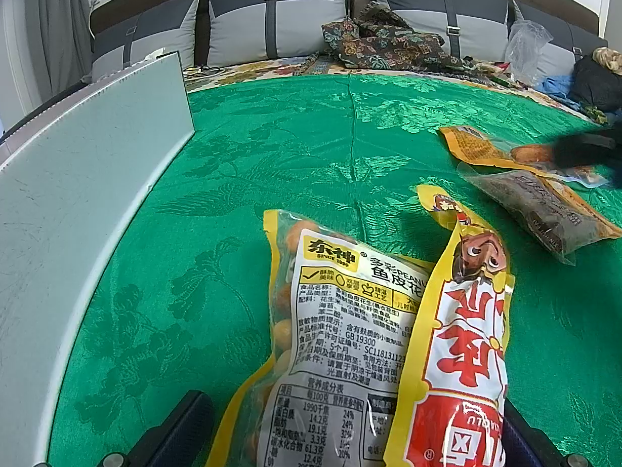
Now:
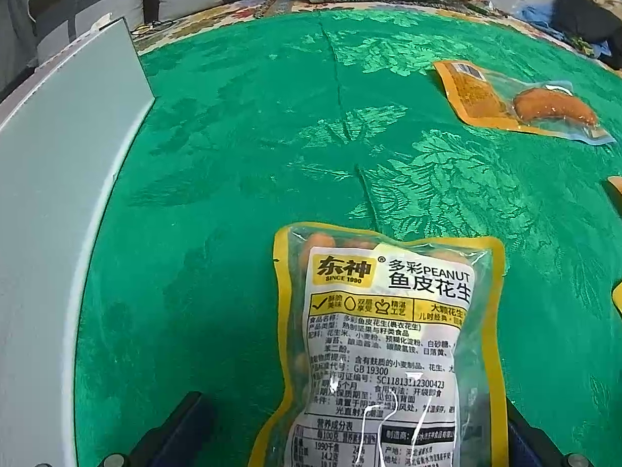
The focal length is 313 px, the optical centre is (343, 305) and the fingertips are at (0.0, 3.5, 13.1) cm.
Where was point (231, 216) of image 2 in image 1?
[245, 227]
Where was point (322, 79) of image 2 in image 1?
[340, 131]
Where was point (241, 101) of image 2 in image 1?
[268, 143]
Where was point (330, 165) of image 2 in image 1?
[333, 197]
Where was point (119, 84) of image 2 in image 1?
[166, 111]
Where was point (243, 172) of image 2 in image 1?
[258, 197]
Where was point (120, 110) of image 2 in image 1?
[163, 133]
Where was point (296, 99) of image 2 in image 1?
[315, 145]
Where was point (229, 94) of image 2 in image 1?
[258, 136]
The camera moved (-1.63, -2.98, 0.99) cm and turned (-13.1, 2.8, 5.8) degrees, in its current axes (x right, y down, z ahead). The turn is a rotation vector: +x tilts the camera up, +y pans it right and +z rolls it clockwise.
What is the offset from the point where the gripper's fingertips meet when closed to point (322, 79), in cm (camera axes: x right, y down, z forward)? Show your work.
Same point in image 1: (340, 131)
Lens distortion: too large to triangulate
Depth ≈ 19.4 cm
Right of the camera ≈ -1.6 cm
Down from the camera ≈ -17.3 cm
From the fingertips = (right, down, depth) - fingertips = (-1.6, -17.3, 19.4) - (0.0, 3.5, 13.1) = (-1.6, -20.8, 6.3) cm
Between the fingers? no
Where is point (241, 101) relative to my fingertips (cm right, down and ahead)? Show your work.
Same point in image 1: (268, 143)
Lens distortion: too large to triangulate
Depth ≈ 18.5 cm
Right of the camera ≈ -7.5 cm
Down from the camera ≈ -15.0 cm
From the fingertips = (right, down, depth) - fingertips = (-7.5, -15.0, 18.5) - (0.0, 3.5, 13.1) = (-7.5, -18.5, 5.4) cm
Between the fingers? no
